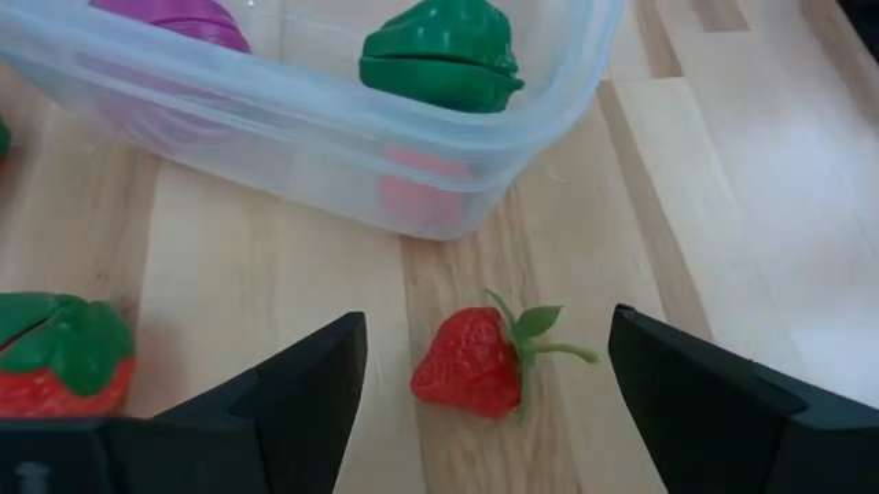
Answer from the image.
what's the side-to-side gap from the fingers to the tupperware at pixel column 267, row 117 4.6 centimetres left
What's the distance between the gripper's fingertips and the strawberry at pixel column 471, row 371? 1.6 centimetres
